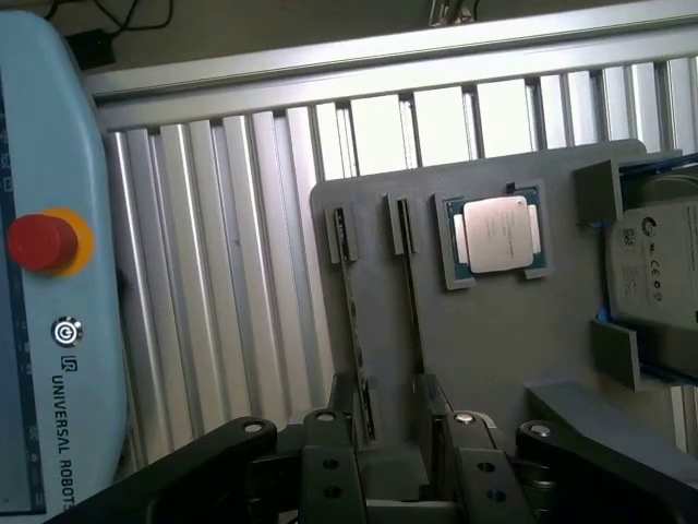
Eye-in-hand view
**Answer this for the image: the grey fixture plate at (491, 338) closer to the camera than the hard drive at (660, 262)?**
No.

**Which of these two is further from the camera: the processor at (496, 235), the red button at (43, 240)?**
The processor.

**How far is pixel (623, 344) from the red button at (43, 240)? No need to be exact.**
Approx. 311 millimetres.

**Give the depth of pixel (601, 415) relative to the camera. No need to be exact.**
Approx. 216 millimetres.

**need distance pixel (244, 447) to the processor at (496, 235)
No need to be exact.**
Approx. 198 millimetres.

**Compare the depth of pixel (132, 233) and pixel (244, 447). Which is farther?**
Pixel (132, 233).

